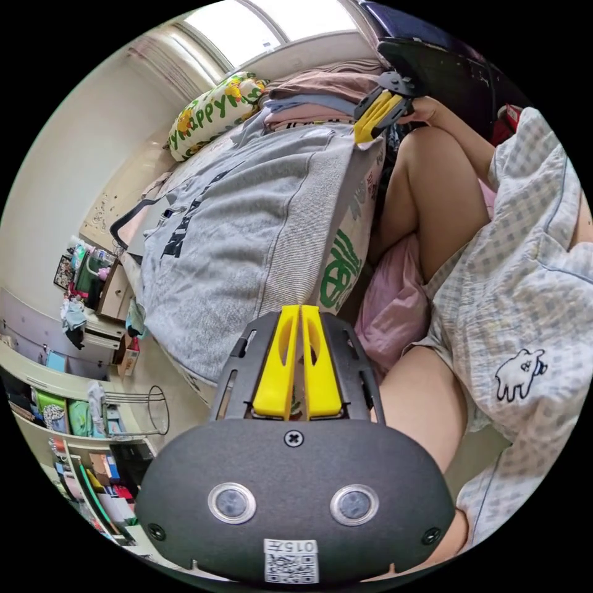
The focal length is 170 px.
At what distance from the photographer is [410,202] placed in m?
0.322

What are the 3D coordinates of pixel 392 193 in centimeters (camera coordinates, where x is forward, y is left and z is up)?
(35.6, -23.6, 27.6)

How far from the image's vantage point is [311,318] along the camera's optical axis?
109 mm

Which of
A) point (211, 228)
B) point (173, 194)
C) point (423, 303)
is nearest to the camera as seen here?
point (211, 228)

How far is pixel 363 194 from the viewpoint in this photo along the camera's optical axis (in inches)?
13.89

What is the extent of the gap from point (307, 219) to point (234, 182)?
0.776 feet

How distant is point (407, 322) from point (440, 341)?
0.108 meters

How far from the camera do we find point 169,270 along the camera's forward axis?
32.4 centimetres

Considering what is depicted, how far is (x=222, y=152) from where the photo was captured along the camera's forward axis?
0.591 metres

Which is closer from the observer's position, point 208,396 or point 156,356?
point 208,396

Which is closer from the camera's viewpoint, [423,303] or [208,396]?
[208,396]

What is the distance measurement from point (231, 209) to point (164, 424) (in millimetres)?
1591

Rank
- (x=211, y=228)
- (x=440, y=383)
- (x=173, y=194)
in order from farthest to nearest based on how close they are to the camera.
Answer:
(x=173, y=194), (x=211, y=228), (x=440, y=383)

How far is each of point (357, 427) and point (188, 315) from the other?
27.2 cm

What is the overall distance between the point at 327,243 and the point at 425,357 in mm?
287

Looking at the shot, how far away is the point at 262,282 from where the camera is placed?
20.8 cm

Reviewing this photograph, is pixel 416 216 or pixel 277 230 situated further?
pixel 416 216

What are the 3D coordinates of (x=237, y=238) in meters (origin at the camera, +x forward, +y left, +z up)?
(0.238, 0.093, 0.093)

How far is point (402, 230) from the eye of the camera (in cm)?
41.5

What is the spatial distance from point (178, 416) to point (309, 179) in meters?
1.475

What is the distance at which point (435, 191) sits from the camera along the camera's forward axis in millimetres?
238

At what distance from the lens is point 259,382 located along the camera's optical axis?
0.071m

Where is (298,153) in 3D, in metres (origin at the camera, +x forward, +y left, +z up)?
(0.256, 0.004, 0.277)
